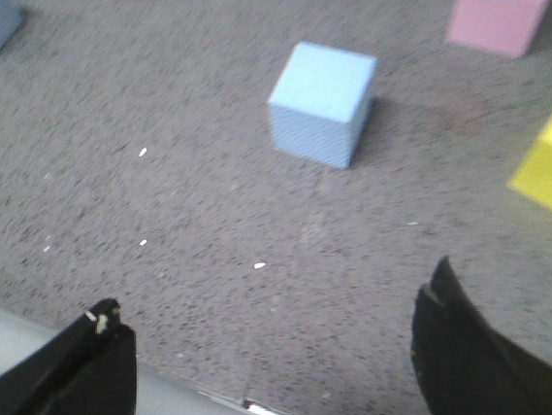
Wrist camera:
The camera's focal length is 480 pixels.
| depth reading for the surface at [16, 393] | 3 inches |
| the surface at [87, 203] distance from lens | 15 inches |
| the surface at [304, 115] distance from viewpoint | 13 inches |
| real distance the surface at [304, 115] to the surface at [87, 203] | 7 inches |
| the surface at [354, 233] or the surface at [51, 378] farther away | The surface at [354, 233] |
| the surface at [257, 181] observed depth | 15 inches |
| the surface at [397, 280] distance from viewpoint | 13 inches |
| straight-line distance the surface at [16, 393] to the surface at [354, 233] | 11 inches |
